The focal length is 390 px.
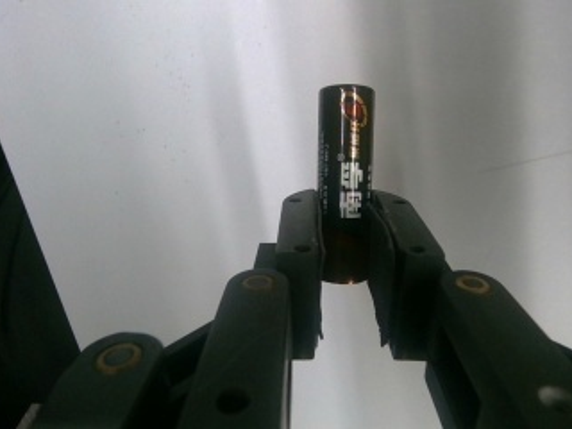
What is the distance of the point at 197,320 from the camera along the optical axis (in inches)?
7.79

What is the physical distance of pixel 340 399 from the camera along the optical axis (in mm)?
208

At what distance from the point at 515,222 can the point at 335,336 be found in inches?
4.25

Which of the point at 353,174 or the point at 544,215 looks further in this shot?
the point at 544,215

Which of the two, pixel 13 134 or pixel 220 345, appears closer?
pixel 220 345

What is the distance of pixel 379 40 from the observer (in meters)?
0.17

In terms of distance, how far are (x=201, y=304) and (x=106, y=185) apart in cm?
7.2

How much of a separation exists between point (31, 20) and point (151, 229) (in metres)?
0.10

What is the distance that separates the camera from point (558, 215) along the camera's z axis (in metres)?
0.18

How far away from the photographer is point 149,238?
0.618 feet

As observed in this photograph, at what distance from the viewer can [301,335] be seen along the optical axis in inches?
2.96

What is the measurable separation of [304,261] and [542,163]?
16.4cm

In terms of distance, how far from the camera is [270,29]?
16.7cm

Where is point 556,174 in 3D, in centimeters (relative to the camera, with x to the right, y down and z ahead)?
(13.2, -2.0, 18.0)

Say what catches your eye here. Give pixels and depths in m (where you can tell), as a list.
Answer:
- white table sheet (156, 134): 0.177 m
- copper-coloured band (345, 256)

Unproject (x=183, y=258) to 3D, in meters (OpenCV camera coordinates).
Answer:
(-0.049, 0.021, 0.190)

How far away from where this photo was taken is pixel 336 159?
85 mm
